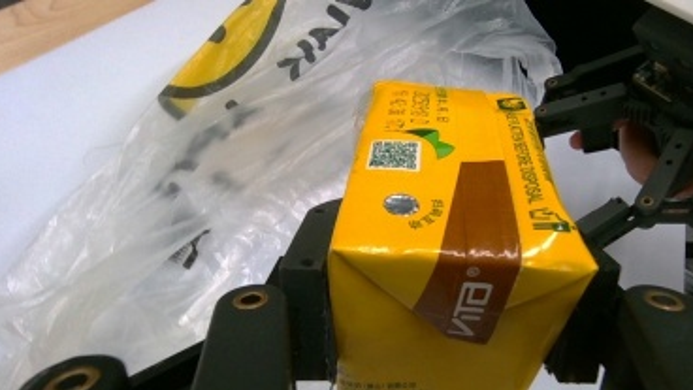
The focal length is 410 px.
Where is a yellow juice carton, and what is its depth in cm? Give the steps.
Position in the image: (451, 283)
Opposite edges: (328, 266), (596, 266)
Apparent size = 596 − 328 = 268 px
Physical size ≈ 4.6 cm
Distance = focal length × physical size / apparent size = 410 × 4.6 / 268 = 7.0 cm
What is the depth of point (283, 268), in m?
0.08
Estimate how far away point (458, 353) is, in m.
0.08
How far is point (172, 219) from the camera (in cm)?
23.1
